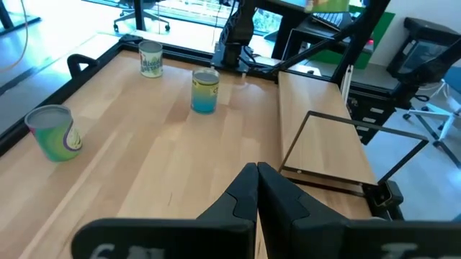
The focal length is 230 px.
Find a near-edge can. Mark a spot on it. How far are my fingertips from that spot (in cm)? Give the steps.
Where the fingertips would meet: pixel (254, 172), depth ≈ 11.0 cm
Near-edge can: pixel (205, 75), depth ≈ 55.9 cm
Ahead = object depth − fingertip depth = 55.9 − 11.0 = 44.9 cm
Right of the fingertips ≈ -7.4 cm
Down from the fingertips ≈ -15.3 cm
Straight-line distance = √(ahead² + right² + down²) = √(44.9² + (-7.4)² + (-15.3)²) = 48.0 cm
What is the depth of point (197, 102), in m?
0.584
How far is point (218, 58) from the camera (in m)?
0.792
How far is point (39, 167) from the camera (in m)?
0.416
